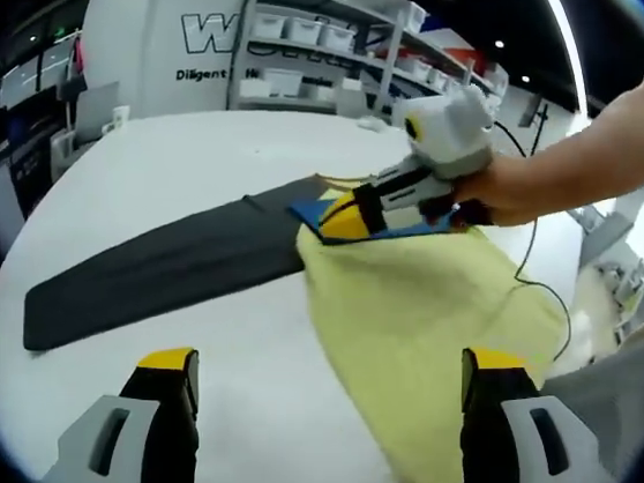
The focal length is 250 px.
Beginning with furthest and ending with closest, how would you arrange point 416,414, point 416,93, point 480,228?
point 416,93, point 480,228, point 416,414

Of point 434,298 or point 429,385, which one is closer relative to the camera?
point 429,385

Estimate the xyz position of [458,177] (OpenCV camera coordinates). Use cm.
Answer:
(12.2, -5.7, 19.0)

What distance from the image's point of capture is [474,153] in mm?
167

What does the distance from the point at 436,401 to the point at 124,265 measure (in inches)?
12.00

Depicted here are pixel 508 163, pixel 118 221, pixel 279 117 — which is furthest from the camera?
pixel 279 117

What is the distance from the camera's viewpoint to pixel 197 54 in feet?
5.52

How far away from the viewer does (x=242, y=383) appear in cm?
13.8

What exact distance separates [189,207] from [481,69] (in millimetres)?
5581

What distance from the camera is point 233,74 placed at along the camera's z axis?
6.475ft

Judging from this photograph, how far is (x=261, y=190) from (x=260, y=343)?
0.789 ft

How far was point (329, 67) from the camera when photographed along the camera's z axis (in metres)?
2.40

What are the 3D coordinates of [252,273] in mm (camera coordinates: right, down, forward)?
(-64, 29, 218)

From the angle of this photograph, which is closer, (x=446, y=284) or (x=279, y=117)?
(x=446, y=284)

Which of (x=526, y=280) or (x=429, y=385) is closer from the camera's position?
(x=429, y=385)

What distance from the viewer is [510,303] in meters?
0.24

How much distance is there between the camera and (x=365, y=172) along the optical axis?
0.49 metres

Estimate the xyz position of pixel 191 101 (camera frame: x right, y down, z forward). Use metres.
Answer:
(-1.360, -1.441, 1.961)

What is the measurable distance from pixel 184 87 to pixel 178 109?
24.1cm

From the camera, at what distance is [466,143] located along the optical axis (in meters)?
0.16

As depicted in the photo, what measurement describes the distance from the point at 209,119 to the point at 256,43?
2.01 meters

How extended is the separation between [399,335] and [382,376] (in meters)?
0.04

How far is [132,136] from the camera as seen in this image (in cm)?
50.5
